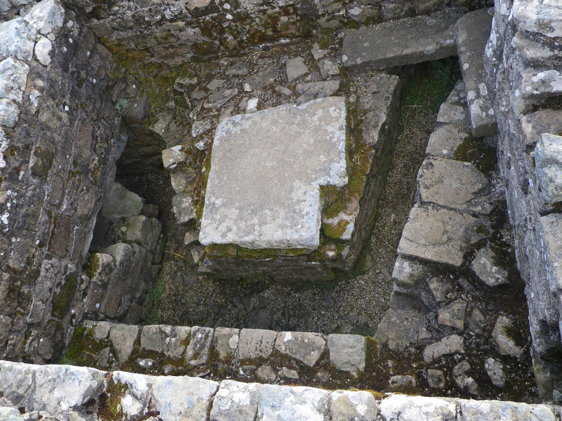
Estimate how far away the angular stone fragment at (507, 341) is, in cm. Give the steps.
Edges: (499, 315), (516, 358)
Actual size ≈ 26.0 cm
Size in the image = √((516 − 499)² + (358 − 315)²) = 46 px
Focal length ≈ 410 px
Depth = focal length × actual size ÷ size in the image = 410 × 26.0 ÷ 46 = 231.7 cm
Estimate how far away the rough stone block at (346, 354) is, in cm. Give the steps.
Edges: (351, 334), (352, 374)
Actual size ≈ 24.2 cm
Size in the image = √((352 − 351)² + (374 − 334)²) = 40 px
Depth = focal length × actual size ÷ size in the image = 410 × 24.2 ÷ 40 = 248.1 cm
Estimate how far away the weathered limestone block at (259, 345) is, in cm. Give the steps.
Edges: (238, 343), (274, 343)
Actual size ≈ 22.9 cm
Size in the image = 274 − 238 = 36 px
Depth = focal length × actual size ÷ size in the image = 410 × 22.9 ÷ 36 = 260.8 cm
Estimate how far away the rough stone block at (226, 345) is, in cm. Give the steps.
Edges: (223, 327), (223, 360)
Actual size ≈ 21.6 cm
Size in the image = 360 − 327 = 33 px
Depth = focal length × actual size ÷ size in the image = 410 × 21.6 ÷ 33 = 268.4 cm
